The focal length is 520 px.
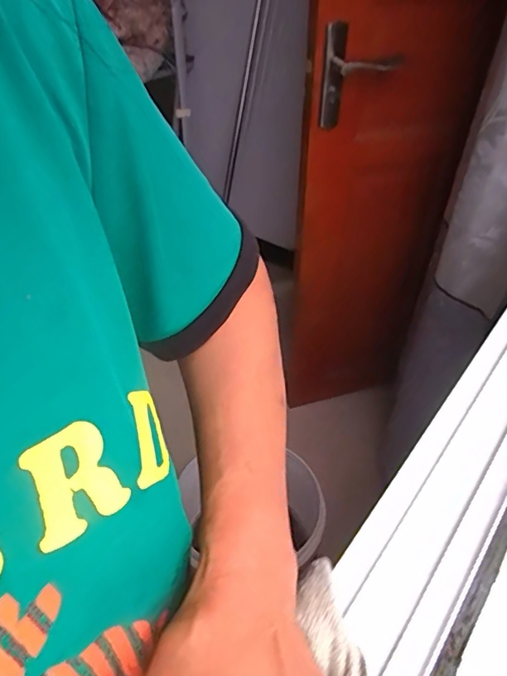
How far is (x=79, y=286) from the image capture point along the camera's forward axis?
0.208 meters

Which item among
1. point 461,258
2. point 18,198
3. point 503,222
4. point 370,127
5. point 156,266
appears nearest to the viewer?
point 18,198

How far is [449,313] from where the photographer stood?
100.3 cm

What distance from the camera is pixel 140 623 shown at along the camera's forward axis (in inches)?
10.11

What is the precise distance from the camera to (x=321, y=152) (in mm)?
1072

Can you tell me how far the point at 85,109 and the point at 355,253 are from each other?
3.415ft

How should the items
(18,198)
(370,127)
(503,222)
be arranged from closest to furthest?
(18,198), (503,222), (370,127)

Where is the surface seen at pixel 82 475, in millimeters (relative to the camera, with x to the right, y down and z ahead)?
(-67, 54, 203)

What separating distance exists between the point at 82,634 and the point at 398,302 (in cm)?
116.3

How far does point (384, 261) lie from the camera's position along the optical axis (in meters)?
1.213

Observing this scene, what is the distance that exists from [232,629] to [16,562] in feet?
0.362

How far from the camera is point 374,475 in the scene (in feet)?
5.241

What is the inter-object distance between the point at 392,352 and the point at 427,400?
17.1 cm

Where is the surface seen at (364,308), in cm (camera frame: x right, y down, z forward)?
(27.6, -7.3, 129.1)

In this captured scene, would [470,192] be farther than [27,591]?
Yes

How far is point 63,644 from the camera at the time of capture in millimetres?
219

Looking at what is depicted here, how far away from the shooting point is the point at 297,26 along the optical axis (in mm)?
1509

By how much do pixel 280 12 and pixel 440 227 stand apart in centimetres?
85.8

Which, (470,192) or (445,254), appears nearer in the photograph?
(470,192)

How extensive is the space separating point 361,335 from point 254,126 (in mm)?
893

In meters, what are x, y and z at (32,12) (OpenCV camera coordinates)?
(-0.083, -0.122, 0.195)

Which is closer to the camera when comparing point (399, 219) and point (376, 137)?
point (376, 137)

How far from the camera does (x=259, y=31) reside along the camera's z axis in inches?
63.56
